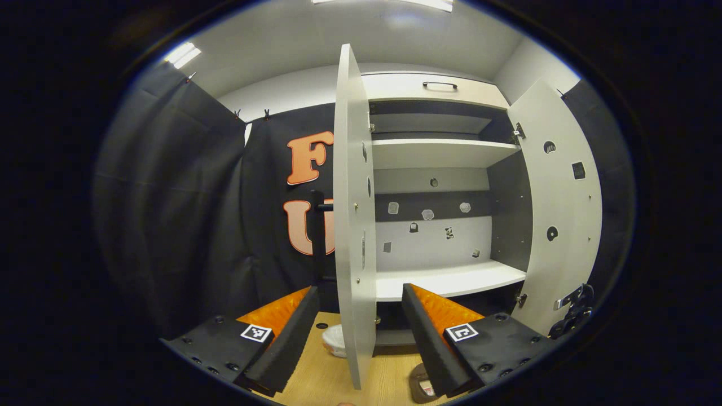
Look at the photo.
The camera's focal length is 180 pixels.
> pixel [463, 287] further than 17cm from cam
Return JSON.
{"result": true}
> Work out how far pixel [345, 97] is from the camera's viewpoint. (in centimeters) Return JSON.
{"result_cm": 20.6}
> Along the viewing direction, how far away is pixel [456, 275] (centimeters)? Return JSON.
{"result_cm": 52.0}
